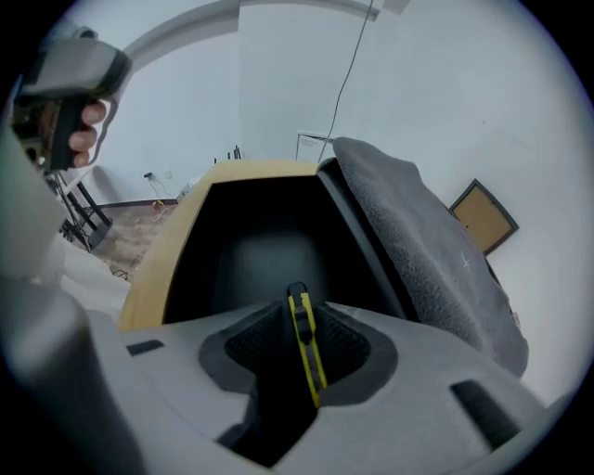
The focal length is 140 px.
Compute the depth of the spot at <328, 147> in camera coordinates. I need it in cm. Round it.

It's 69 centimeters away.

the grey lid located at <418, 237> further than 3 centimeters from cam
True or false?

True.

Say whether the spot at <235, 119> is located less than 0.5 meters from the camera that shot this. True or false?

False.

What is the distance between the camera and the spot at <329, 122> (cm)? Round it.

Roughly 66 centimeters from the viewpoint.

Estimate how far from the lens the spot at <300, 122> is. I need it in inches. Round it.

Maybe 26 inches.

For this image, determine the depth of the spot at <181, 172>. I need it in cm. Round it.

The depth is 94 centimeters.

